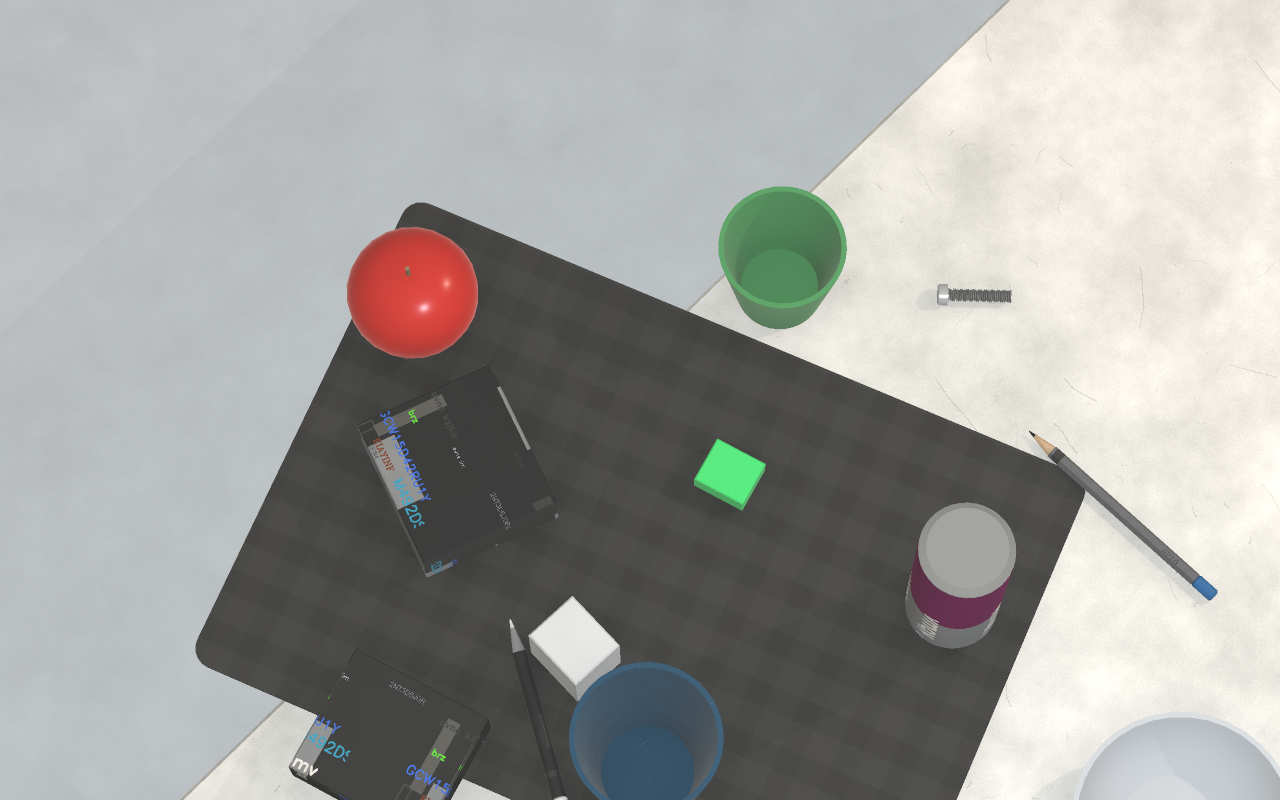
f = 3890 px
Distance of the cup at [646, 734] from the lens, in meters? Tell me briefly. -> I'd say 2.21m.
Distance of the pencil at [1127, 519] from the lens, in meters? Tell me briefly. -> I'd say 2.24m.
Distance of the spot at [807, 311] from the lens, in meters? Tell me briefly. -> I'd say 2.24m.
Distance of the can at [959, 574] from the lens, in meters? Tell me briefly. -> I'd say 2.10m.
